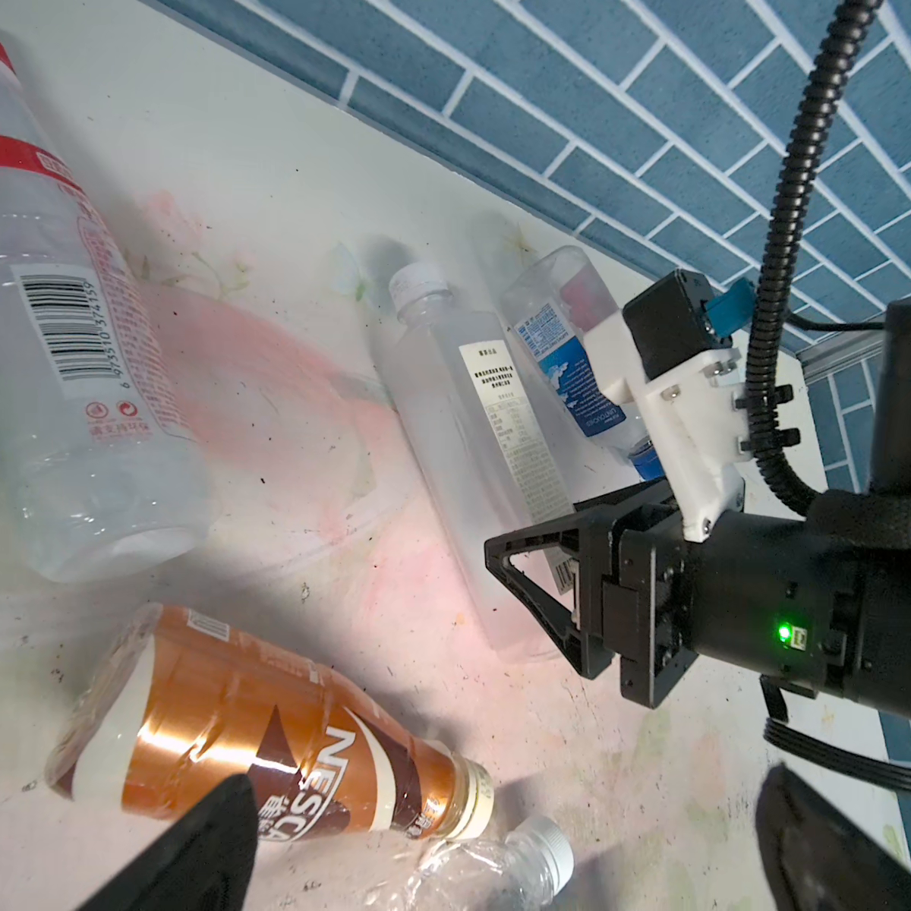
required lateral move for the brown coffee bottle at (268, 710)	left
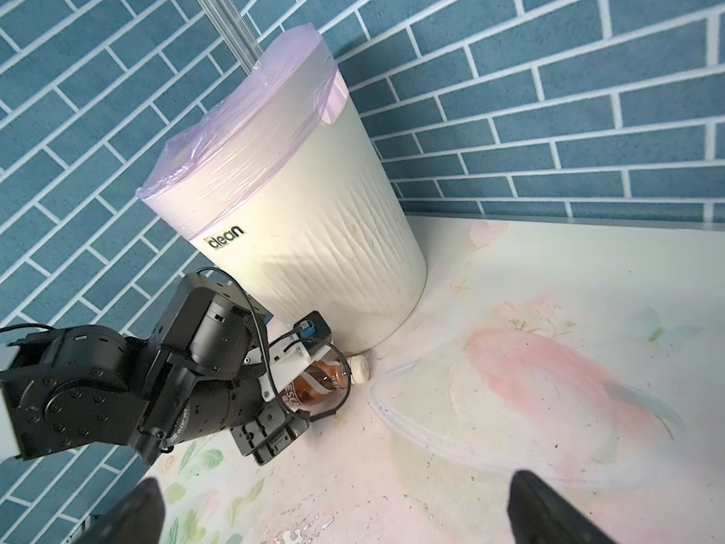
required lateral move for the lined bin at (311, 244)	left
